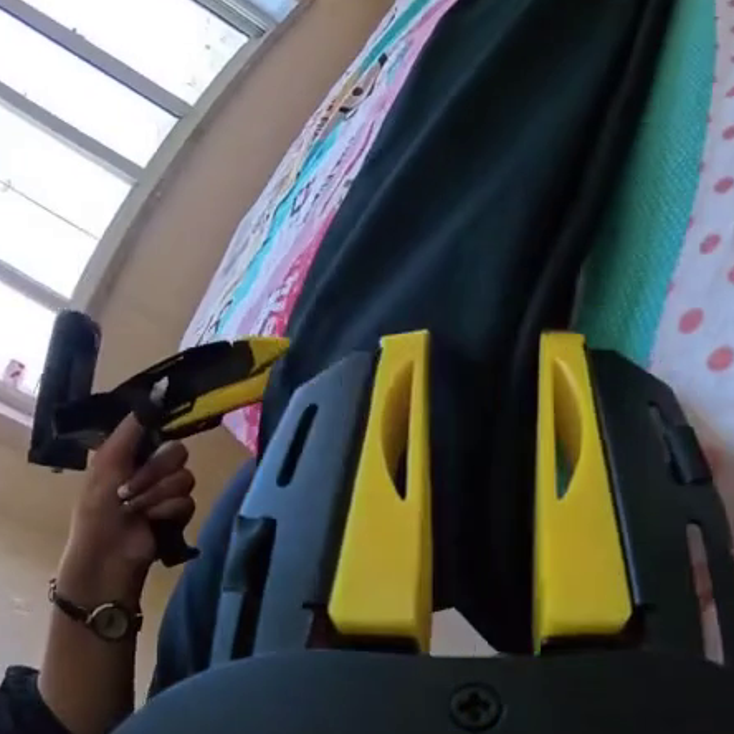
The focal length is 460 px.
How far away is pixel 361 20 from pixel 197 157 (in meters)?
0.836

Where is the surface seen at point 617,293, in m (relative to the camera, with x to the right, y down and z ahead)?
(0.086, -0.025, 0.143)

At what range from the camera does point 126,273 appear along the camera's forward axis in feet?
4.553

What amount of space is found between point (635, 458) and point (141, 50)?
6.758 feet

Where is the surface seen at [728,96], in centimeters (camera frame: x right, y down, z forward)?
(14.3, -11.3, 13.1)

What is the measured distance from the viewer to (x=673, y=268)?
127 millimetres

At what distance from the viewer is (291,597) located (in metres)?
0.067

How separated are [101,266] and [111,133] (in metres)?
0.519

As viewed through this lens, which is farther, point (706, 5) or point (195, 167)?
point (195, 167)

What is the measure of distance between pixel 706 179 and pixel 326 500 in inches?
6.45

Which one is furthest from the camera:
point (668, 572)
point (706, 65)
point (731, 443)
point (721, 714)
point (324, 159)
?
point (324, 159)

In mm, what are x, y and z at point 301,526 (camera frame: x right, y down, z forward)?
(-12, 27, 78)

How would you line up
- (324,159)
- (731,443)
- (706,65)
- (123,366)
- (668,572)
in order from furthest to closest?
(123,366) > (324,159) > (706,65) > (731,443) > (668,572)

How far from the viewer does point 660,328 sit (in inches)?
4.87

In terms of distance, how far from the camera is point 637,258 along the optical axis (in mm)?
141

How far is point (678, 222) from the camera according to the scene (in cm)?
13.2

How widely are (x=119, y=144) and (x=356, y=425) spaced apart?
181.9 cm

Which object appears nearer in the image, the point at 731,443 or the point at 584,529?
the point at 584,529

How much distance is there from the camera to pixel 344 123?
2.473ft

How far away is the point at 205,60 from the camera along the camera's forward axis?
1568 mm

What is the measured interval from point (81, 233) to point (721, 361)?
5.858ft

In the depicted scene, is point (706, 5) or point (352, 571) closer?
point (352, 571)

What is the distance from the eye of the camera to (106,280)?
4.467 feet
